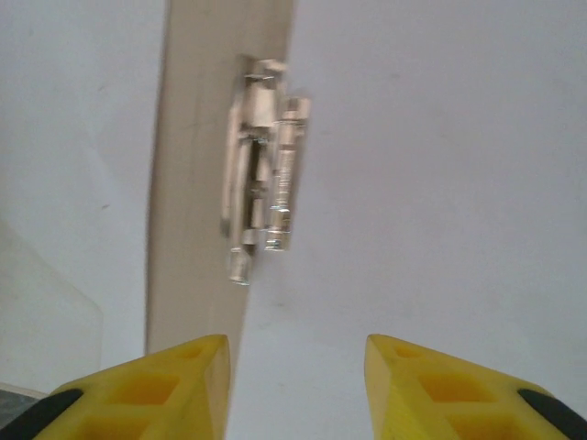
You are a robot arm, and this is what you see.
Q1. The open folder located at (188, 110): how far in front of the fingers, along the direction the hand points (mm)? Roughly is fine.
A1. 105 mm.

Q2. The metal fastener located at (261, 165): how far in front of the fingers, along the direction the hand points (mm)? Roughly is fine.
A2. 92 mm.

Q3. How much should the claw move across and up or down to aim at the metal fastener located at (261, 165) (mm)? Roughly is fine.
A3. Left 17 mm, up 21 mm.

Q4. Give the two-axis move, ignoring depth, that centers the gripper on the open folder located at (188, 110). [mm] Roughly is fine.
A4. Left 52 mm, up 44 mm.

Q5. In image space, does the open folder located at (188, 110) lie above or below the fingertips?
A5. Above.

